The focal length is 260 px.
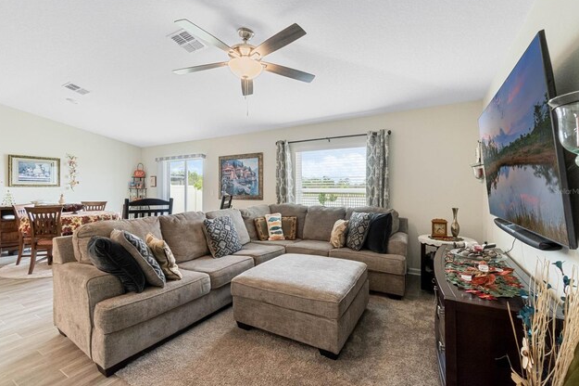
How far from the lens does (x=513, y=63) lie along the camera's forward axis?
2.09 metres

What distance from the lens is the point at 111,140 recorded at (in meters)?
6.55

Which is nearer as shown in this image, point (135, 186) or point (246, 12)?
point (246, 12)

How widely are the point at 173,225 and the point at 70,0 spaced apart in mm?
2186

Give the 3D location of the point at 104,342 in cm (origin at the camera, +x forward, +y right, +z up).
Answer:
(170, -120, -97)

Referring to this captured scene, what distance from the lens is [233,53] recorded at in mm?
2114

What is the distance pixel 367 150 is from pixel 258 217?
1.99 metres

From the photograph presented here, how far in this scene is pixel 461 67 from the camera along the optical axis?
263cm

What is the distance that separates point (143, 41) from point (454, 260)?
356 centimetres

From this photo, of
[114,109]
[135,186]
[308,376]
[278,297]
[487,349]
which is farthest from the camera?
[135,186]

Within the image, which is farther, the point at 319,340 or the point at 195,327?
the point at 195,327

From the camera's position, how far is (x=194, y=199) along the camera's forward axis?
20.9 ft

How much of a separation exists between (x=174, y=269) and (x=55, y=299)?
985mm

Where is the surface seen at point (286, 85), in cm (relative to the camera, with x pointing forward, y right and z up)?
(340, -4, 140)

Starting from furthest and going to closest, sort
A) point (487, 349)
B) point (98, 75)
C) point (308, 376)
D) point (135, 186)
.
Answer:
point (135, 186), point (98, 75), point (308, 376), point (487, 349)

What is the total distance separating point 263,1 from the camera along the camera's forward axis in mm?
2019

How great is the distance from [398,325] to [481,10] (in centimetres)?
260

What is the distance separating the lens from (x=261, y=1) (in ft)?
6.63

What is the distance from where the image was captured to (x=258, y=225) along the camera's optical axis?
13.1 ft

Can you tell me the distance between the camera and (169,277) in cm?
220

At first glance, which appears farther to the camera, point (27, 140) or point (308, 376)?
point (27, 140)

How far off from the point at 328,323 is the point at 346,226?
173cm

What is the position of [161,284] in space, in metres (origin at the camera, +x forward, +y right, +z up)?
(2.03, -0.99, -0.71)
